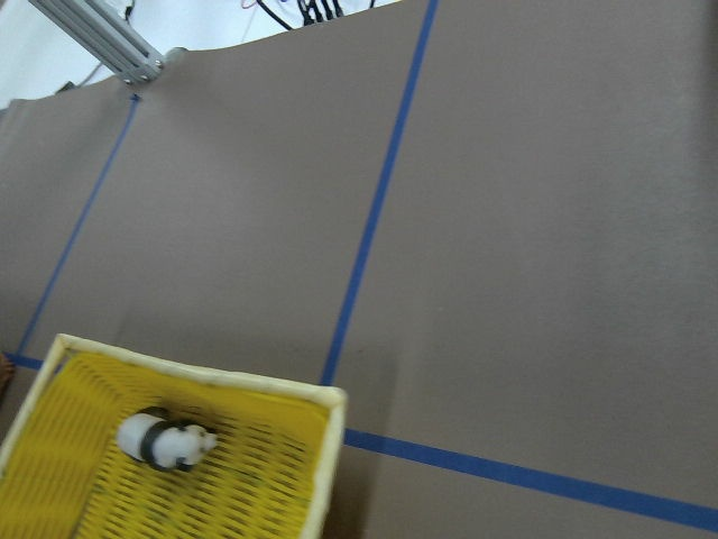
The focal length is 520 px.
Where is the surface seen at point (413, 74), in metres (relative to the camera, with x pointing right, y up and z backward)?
(0.045, 0.161, -0.432)

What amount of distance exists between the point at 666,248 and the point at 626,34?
170 mm

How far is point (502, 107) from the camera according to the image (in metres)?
0.382

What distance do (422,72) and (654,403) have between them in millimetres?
299

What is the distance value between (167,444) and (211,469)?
0.118 feet

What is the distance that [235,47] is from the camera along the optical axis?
560mm

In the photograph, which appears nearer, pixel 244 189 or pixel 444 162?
pixel 444 162

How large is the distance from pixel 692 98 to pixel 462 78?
0.159 m

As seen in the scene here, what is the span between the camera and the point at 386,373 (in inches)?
13.10

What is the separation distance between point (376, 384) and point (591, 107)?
237mm

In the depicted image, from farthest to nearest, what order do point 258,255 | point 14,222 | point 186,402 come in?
point 14,222, point 258,255, point 186,402

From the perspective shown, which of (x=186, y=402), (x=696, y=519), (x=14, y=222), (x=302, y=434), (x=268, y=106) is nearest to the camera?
(x=696, y=519)

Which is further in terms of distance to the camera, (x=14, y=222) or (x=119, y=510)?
(x=14, y=222)

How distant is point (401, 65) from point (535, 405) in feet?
0.982

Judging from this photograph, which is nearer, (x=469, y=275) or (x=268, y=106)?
(x=469, y=275)

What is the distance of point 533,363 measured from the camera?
30.0 centimetres

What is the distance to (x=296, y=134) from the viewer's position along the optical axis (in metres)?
0.461

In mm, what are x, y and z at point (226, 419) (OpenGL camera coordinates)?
(-96, -110, -375)

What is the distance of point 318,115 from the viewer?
460 millimetres

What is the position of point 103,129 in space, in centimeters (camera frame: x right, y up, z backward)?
(-29.9, 16.2, -60.5)

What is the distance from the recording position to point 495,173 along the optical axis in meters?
0.363

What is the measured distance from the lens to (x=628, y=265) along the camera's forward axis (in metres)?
0.302

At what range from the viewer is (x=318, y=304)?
1.241 feet
